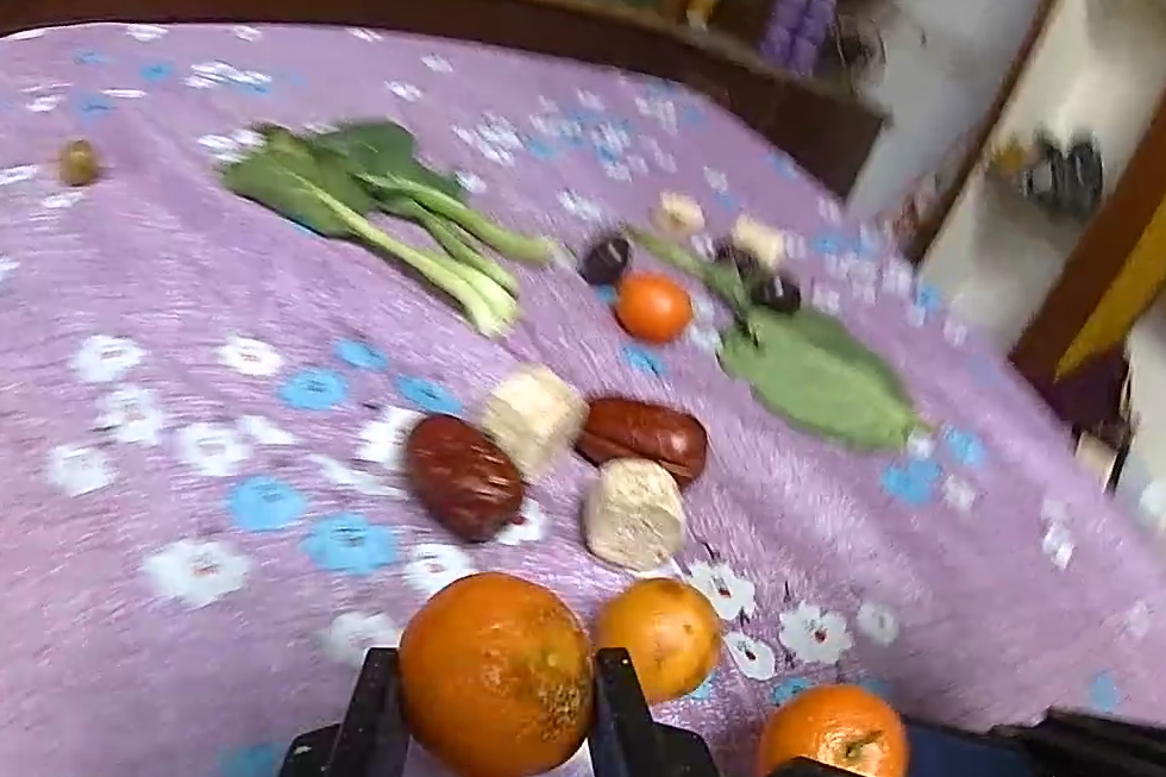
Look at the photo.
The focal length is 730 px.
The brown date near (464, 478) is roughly 2.8 cm across.
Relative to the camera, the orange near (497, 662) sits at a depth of 10.2 cm.
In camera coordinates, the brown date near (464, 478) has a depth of 20.3 cm.
